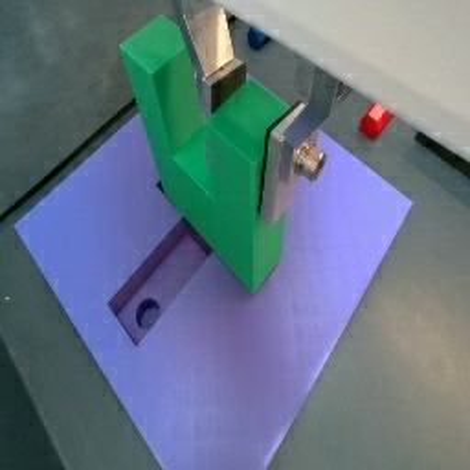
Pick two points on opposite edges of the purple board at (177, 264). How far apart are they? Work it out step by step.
Physical span: about 23.9 cm
Endpoints: (51, 194), (332, 350)
Span in pixels = sqrt((332 - 51)^2 + (350 - 194)^2) = 321 px
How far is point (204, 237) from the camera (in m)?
0.217
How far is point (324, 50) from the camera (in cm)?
6.9
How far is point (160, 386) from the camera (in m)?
0.183
